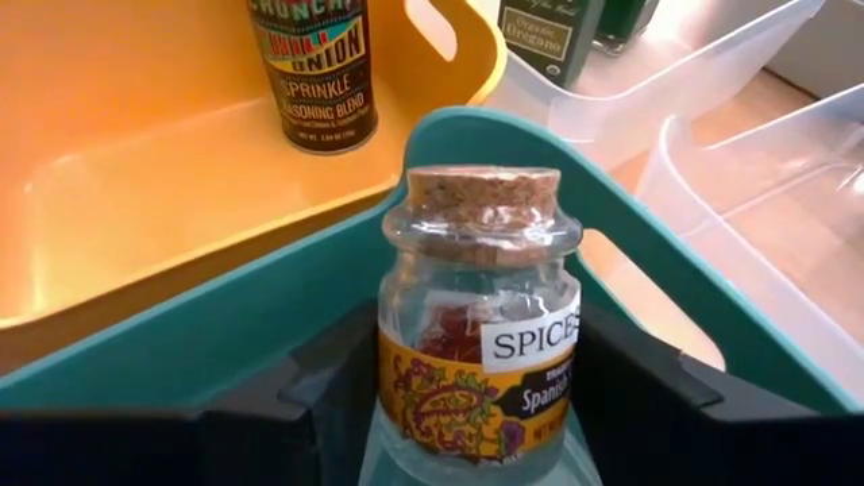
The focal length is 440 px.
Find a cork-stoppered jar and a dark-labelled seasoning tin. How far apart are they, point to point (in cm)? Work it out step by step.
Cork-stoppered jar: at (478, 297), depth ≈ 8.5 cm
Dark-labelled seasoning tin: at (311, 31), depth ≈ 17.3 cm
Offset across the image ≈ 11.0 cm
Depth offset = 17.3 - 8.5 = 8.8 cm
Straight-line distance = √(offset across the image² + depth offset²) = √(11.0² + 8.8²) = 14.1 cm
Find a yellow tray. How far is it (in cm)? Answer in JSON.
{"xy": [159, 186], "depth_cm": 21.7}
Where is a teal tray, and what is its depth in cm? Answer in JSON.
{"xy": [166, 358], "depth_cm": 13.6}
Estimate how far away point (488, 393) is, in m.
0.085
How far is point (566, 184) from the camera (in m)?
0.124
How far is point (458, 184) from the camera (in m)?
0.083
